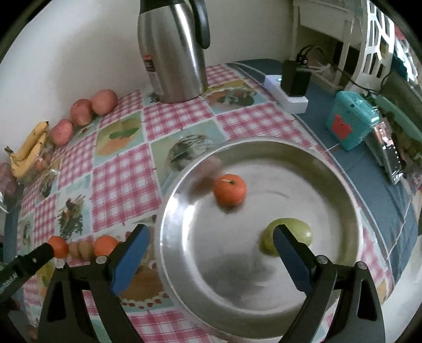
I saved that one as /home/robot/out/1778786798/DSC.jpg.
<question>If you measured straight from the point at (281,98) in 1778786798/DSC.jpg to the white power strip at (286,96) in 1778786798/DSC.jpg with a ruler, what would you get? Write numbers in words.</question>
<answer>Fifteen millimetres</answer>
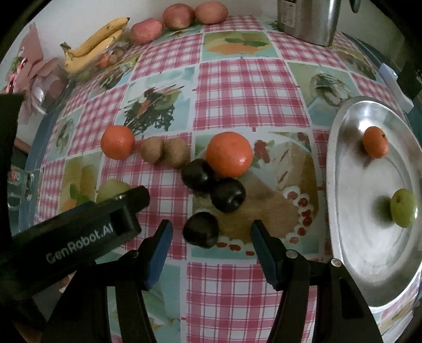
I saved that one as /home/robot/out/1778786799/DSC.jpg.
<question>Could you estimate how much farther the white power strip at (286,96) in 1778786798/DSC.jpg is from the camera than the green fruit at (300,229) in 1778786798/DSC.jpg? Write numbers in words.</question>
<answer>One hundred fourteen millimetres</answer>
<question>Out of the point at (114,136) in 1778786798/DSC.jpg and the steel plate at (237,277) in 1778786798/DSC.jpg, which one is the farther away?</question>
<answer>The point at (114,136) in 1778786798/DSC.jpg</answer>
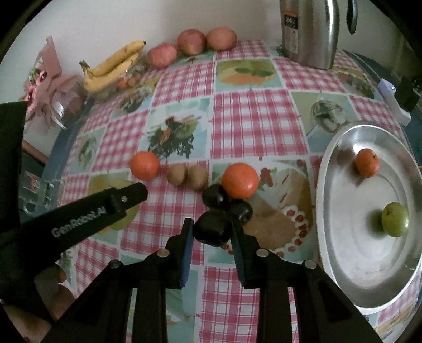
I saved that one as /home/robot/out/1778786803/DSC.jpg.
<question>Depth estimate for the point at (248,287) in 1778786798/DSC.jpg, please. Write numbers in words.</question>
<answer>One hundred forty-one millimetres</answer>
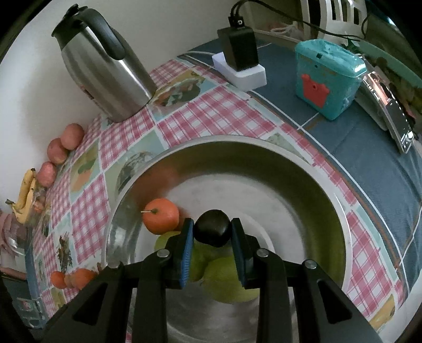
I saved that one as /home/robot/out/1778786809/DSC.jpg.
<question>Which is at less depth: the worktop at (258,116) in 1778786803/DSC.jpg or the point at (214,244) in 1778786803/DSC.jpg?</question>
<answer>The point at (214,244) in 1778786803/DSC.jpg</answer>
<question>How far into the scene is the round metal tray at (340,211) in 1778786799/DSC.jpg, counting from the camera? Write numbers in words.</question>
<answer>One hundred eight millimetres</answer>
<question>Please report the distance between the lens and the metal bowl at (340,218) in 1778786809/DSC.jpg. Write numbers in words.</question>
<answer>Eighty-eight millimetres</answer>
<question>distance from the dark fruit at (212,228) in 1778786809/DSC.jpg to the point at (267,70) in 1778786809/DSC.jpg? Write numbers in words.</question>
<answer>Two hundred sixty-nine millimetres</answer>
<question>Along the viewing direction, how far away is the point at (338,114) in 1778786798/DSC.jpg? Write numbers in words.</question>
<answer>One hundred eighty-nine millimetres</answer>
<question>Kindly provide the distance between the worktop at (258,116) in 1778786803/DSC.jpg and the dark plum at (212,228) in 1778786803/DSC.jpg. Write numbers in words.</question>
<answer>One hundred sixty-five millimetres</answer>
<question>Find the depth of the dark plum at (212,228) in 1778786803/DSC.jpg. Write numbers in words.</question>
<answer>One hundred ten millimetres</answer>
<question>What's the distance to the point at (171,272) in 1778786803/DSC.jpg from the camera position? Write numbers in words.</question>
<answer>Sixty-nine millimetres</answer>
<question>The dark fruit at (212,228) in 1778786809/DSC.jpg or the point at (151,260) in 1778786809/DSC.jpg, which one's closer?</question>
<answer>The point at (151,260) in 1778786809/DSC.jpg</answer>
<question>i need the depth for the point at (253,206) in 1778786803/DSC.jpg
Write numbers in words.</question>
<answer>One hundred sixty-five millimetres</answer>
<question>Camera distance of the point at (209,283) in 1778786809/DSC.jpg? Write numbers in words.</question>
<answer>One hundred two millimetres</answer>
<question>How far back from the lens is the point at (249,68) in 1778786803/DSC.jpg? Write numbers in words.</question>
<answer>Two hundred forty-three millimetres</answer>
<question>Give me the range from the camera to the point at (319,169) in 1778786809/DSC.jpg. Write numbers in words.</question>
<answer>One hundred thirty-eight millimetres</answer>
